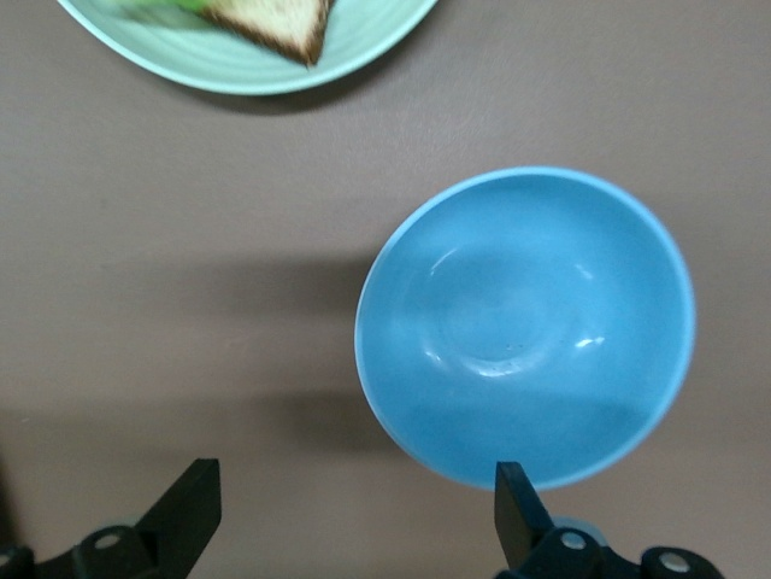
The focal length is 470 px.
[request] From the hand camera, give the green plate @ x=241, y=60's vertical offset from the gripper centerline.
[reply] 160 millimeters up
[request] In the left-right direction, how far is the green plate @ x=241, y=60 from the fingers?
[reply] 54 millimeters to the left
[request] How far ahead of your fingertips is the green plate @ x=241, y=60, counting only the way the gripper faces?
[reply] 52 millimeters
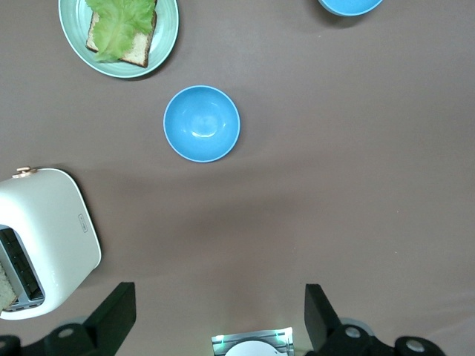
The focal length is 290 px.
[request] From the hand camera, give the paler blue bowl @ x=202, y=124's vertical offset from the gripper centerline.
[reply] 137 millimeters up
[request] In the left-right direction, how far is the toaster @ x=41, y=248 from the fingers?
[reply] 305 millimeters to the left
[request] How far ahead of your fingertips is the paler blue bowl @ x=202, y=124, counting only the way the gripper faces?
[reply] 400 millimeters
